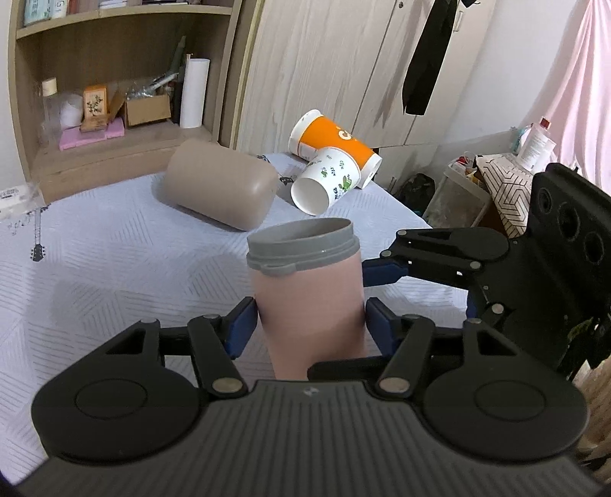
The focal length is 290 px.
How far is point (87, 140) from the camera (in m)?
0.481
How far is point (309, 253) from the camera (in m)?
0.121
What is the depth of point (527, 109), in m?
0.922
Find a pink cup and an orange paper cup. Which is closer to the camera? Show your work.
Pink cup: pixel (306, 273), depth ~ 12.2 cm
Orange paper cup: pixel (315, 132), depth ~ 41.7 cm
Comparison: 12.2 < 41.7
Answer: pink cup
